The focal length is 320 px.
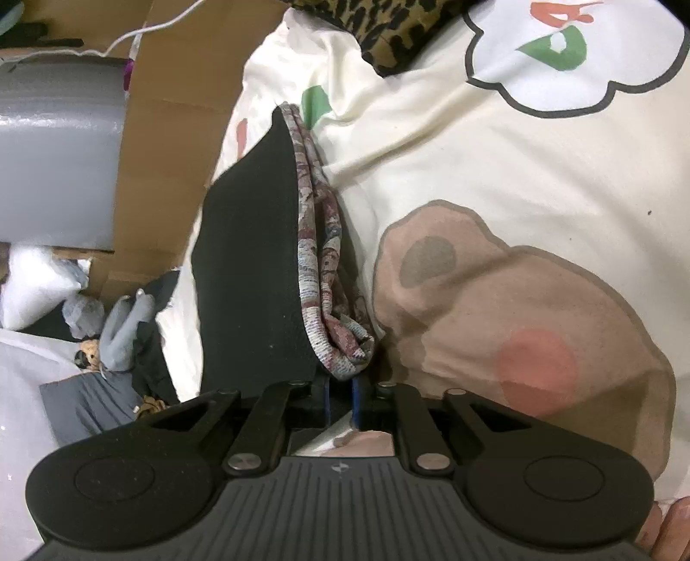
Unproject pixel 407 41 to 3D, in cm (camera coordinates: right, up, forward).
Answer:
(3.6, 14.0, 13.4)

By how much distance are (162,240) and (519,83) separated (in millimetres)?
903

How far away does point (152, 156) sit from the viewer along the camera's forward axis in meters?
0.54

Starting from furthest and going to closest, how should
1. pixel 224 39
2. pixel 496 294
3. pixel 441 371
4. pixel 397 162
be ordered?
pixel 224 39 > pixel 397 162 > pixel 441 371 > pixel 496 294

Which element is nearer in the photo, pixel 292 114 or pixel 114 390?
pixel 292 114

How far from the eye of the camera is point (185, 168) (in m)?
0.60

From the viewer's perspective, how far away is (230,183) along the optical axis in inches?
9.95

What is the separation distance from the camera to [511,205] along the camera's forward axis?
12.0 cm

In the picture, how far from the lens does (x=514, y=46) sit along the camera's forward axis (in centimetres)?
10.6

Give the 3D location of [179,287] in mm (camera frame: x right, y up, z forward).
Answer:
(-405, 13, 720)

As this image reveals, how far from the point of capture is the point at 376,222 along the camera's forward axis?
7.41 inches

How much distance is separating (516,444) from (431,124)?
157 mm

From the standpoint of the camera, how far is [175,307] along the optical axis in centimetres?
73.1

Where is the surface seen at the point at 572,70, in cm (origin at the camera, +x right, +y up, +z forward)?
(10.0, 9.7, 8.5)

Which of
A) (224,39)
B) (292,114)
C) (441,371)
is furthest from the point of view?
(224,39)

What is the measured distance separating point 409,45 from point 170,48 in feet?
1.49

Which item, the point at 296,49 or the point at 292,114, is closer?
the point at 292,114

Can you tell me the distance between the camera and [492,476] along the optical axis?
4.8cm

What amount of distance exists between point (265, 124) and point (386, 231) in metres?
0.26

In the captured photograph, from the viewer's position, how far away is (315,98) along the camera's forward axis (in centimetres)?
24.3

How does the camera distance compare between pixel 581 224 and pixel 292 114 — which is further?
pixel 292 114

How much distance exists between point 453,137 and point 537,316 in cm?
9.7

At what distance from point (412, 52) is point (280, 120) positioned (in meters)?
0.13
